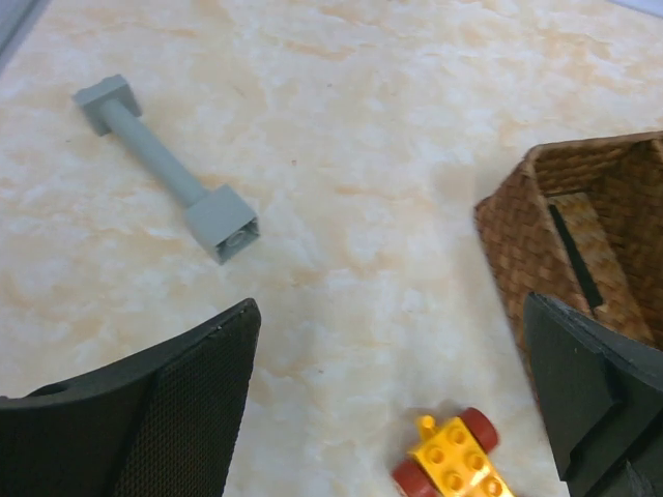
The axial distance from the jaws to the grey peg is 10.1 centimetres.
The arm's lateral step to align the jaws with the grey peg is 10.3 centimetres to the left.
